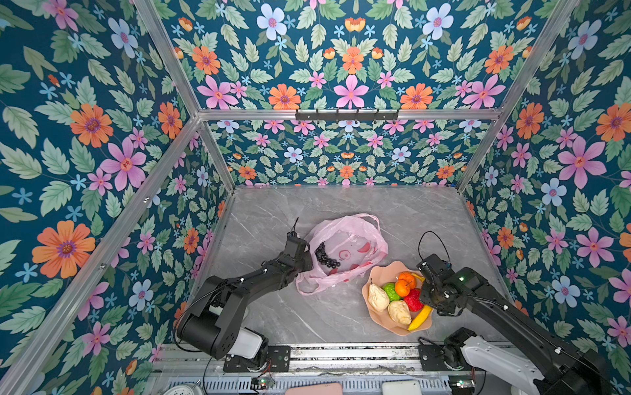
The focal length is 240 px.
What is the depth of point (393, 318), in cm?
79.4
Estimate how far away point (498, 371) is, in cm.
55.1
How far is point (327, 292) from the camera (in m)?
0.89
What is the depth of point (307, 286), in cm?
90.5
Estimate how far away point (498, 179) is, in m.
1.00
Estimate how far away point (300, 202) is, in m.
1.17
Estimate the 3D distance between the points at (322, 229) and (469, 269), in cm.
52.9
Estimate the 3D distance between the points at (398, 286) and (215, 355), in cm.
57.0
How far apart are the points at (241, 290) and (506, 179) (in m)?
1.03
